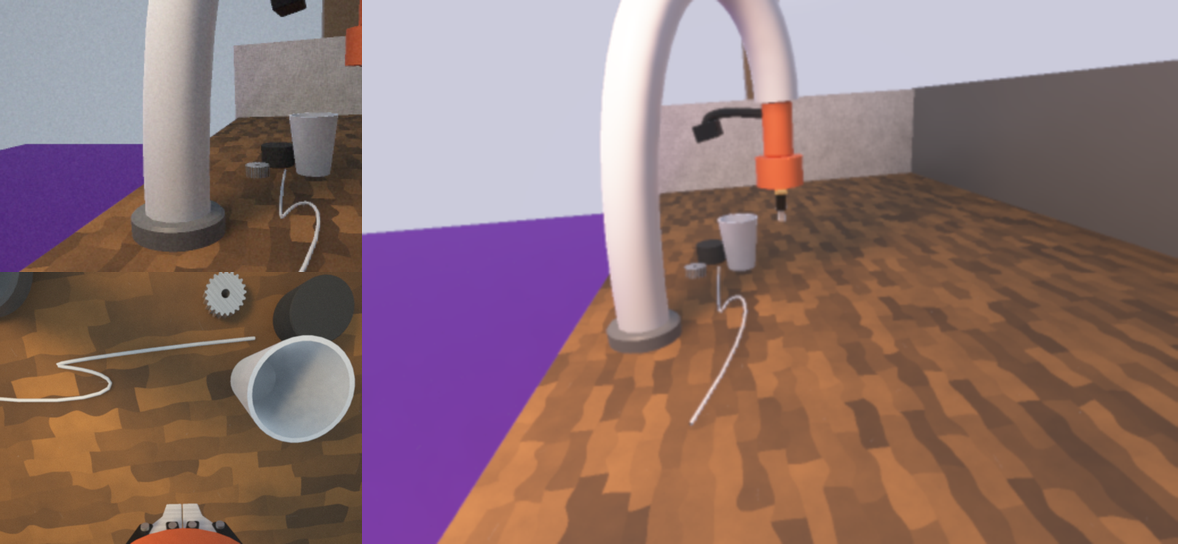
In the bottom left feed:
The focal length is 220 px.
How much should the claw move across and up or down to aim at the cup? Measure in centimeters. A rough figure will do. Answer: right: 10, then up: 7
What's the remaining forward stroke to the gear? Measure in centimeters. A rough figure will do. Answer: 8
What distance is the cylinder from the robot's fingertips? Measure in centimeters. A rough figure will do. Answer: 18
How far ahead of the fingertips is the cup, measured along the gripper's pointing direction? Measure in centimeters. A rough figure will do. Answer: 6
How far do the fingertips need to slide left or right to match up with the gear? Measure in centimeters. A rough figure will do. Answer: right: 4
Vertical misalignment, gripper frame, to the gear: how much and which way? Measure in centimeters. A rough figure will do. Answer: up: 15
